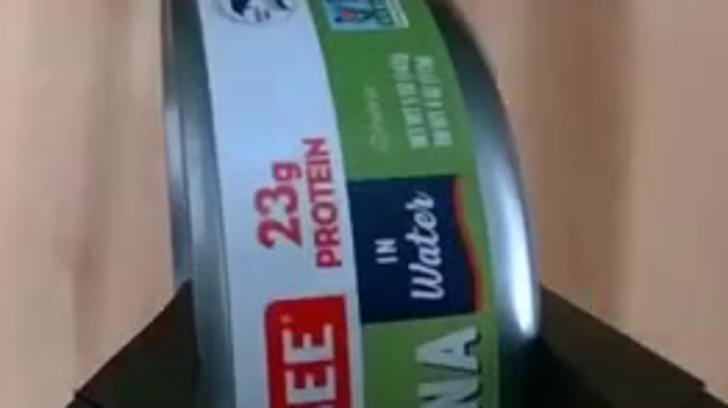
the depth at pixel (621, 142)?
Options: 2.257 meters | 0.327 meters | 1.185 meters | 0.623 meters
0.327 meters

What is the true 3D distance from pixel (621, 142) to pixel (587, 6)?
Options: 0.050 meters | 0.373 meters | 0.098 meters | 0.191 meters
0.050 meters

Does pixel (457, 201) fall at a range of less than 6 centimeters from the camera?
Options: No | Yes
No

